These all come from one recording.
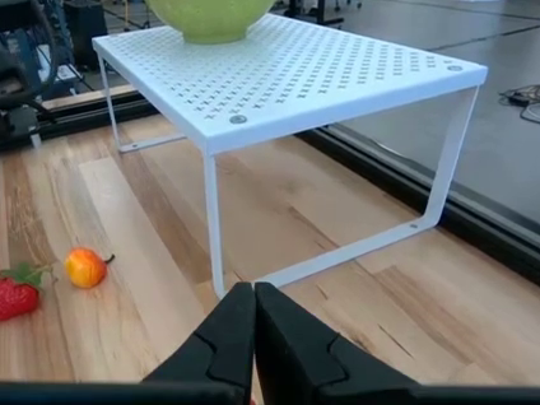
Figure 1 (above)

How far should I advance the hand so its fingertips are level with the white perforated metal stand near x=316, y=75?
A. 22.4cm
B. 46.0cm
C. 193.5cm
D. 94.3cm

A

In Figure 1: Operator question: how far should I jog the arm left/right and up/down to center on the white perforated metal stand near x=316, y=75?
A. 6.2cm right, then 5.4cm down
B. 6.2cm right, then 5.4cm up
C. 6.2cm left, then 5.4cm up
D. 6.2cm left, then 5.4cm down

B

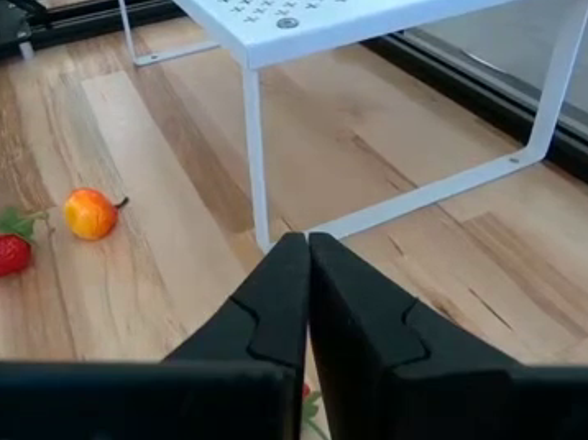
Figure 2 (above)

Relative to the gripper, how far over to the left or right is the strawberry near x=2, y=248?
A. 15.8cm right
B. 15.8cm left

B

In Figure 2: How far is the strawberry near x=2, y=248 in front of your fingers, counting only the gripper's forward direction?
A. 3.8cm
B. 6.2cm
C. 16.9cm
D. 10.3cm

C

